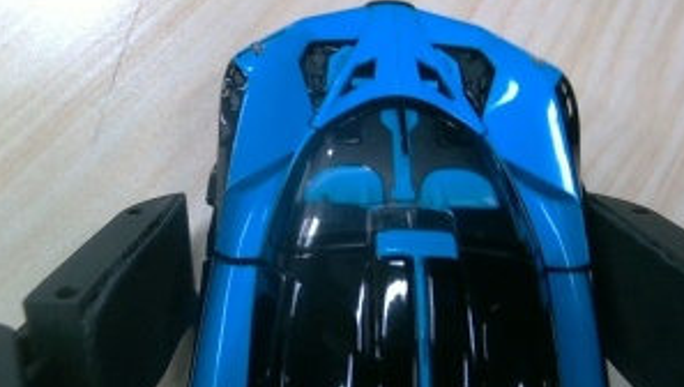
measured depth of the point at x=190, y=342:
8.9 centimeters
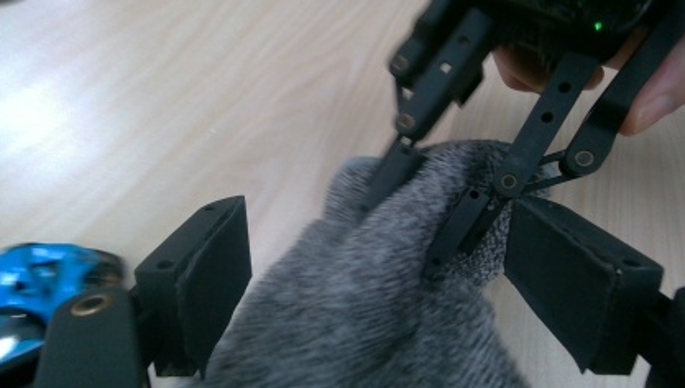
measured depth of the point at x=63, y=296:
12.8 centimeters
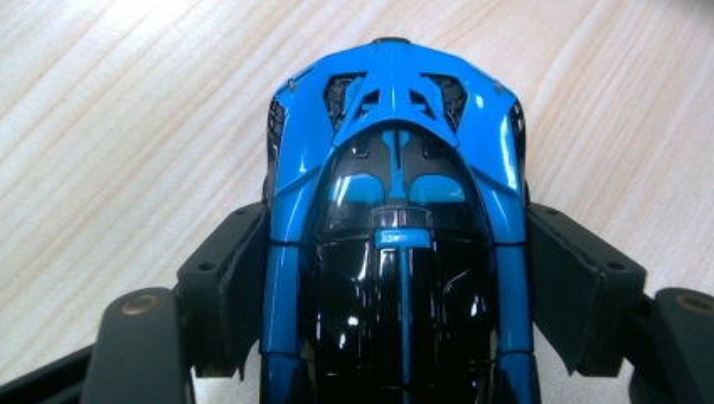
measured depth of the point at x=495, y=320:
7.3 centimeters
